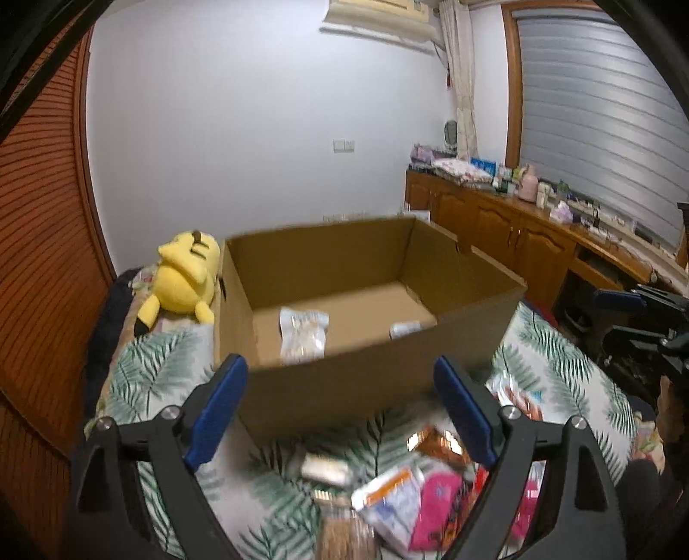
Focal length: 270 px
[request] Which object, the yellow plush toy at pixel (187, 276) or the point at (348, 444), has more distance to the camera?
[reply] the yellow plush toy at pixel (187, 276)
[request] In this picture, how far from the camera is the cardboard box at pixel (370, 380)?
[reply] 0.198 metres
[request] Could you check if the point at (364, 182) is closer to the camera than 4 metres?
[reply] yes
[request] how far away is the cardboard box at pixel (370, 380) from the yellow plush toy at pixel (187, 276)
[reply] 0.753 metres
[request] Which of these two is further from the camera: the point at (184, 96), the point at (323, 265)?
[reply] the point at (184, 96)
[request] Estimate, in the real 3D scene, the distance from the point at (323, 265) to the point at (256, 378).
[reply] 0.266 metres
[request] Report the depth value at the point at (491, 150).
[reply] 1.636 metres
